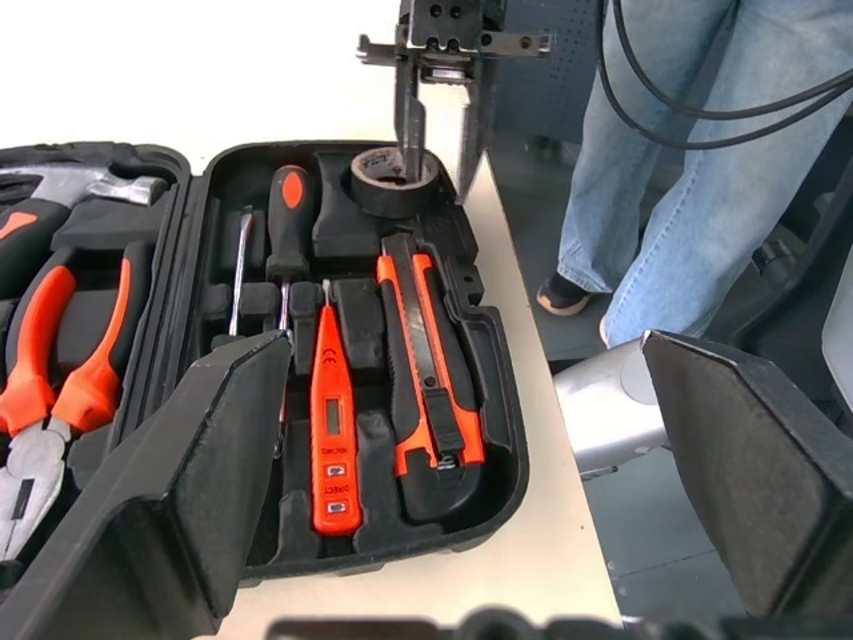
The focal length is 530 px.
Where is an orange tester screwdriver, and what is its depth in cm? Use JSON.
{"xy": [336, 503], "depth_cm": 19.2}
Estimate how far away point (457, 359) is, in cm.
24.0
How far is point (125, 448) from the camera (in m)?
0.065
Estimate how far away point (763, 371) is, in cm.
7.4
